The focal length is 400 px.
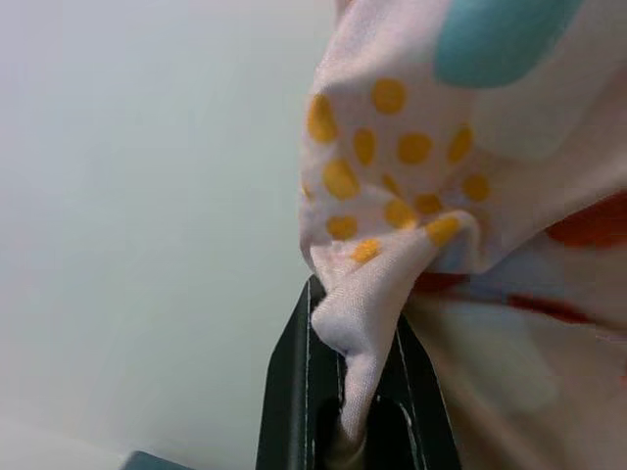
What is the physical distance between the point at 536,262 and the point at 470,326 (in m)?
0.020

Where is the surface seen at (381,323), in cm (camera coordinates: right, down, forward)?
(1.1, 1.5, 6.6)

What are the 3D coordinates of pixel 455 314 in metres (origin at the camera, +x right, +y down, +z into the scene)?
(0.032, 0.019, 0.090)

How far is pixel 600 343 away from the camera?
0.281 feet

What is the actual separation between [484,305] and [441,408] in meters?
0.033

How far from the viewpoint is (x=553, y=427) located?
3.20 inches

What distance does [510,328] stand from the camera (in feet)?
0.287

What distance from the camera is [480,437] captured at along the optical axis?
0.081 m

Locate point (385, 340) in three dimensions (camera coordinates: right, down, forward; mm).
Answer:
(12, 18, 66)

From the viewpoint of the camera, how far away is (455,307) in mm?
91

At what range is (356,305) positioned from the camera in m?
0.065

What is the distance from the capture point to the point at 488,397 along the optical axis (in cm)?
8.3

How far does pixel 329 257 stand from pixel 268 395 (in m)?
0.031

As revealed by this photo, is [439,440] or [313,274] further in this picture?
[313,274]

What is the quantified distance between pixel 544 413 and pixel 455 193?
0.162ft

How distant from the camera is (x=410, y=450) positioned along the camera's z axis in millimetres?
67

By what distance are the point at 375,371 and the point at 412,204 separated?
4.1 cm

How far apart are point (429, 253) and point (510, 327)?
1.26 inches

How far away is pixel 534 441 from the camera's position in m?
0.081

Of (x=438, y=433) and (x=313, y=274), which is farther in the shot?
(x=313, y=274)
